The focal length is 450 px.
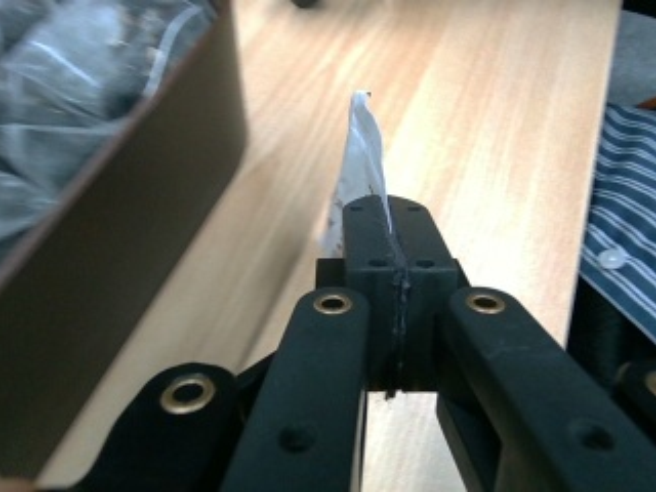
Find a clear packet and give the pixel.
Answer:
(363, 162)

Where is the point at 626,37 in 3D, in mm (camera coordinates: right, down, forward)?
(808, -564, 1155)

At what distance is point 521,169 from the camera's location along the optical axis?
0.178m

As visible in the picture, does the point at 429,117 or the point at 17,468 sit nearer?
the point at 17,468

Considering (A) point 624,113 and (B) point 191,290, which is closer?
(B) point 191,290

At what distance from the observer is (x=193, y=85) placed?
0.116m

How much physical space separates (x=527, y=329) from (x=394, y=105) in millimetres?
140

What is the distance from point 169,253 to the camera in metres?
0.141

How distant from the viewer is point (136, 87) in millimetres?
117

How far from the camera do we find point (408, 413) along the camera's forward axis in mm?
135

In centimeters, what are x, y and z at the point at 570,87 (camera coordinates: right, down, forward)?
(11.3, -7.4, 20.1)

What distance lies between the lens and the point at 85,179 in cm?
9.1

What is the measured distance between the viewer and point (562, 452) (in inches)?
1.86

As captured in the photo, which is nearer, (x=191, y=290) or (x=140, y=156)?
(x=140, y=156)

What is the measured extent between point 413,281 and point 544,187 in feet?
0.392

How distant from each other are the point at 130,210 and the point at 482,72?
0.165 m

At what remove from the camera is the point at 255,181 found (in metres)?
0.167

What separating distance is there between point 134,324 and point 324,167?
8.6 centimetres
